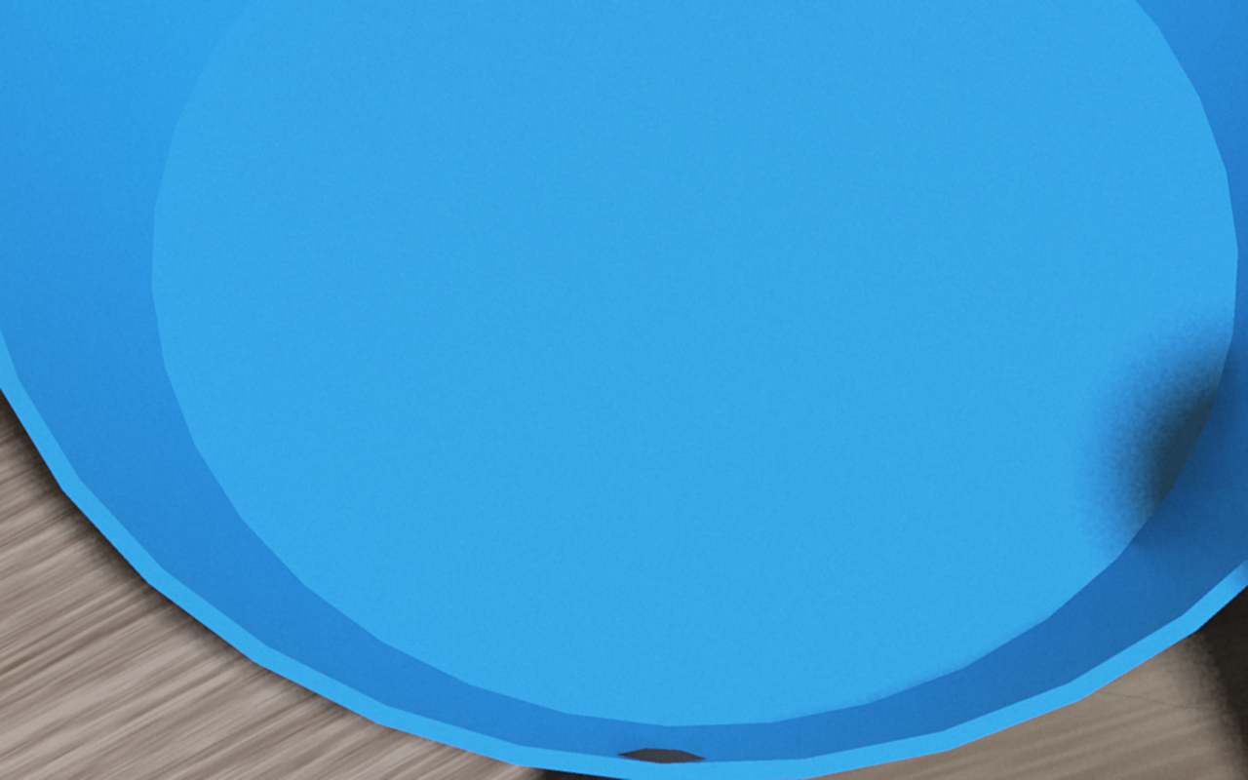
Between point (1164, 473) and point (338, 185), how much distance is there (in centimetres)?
14.9

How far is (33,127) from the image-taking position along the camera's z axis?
54.4cm

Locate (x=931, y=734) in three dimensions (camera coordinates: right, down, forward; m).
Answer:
(0.044, 0.050, 0.475)

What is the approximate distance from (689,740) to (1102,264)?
0.120m

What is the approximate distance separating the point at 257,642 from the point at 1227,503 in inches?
6.01

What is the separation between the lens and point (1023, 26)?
58.6 cm

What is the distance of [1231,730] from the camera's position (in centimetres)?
52.3

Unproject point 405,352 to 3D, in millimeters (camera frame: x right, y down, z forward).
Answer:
(-37, -6, 554)

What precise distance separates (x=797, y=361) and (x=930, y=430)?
2.6 cm

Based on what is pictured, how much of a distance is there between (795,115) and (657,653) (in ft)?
0.349

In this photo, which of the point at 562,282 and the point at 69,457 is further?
the point at 562,282

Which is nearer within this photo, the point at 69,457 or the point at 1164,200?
the point at 69,457

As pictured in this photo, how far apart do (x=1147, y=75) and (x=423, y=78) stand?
5.02 inches

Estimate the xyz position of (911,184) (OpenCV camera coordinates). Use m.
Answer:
(0.050, -0.035, 0.570)

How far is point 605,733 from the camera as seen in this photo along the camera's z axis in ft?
1.643

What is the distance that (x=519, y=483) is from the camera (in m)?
0.542

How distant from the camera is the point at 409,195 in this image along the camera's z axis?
1.869ft

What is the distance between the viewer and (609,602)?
1.742 ft

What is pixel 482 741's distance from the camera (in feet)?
1.557

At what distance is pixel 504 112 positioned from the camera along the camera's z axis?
578 mm
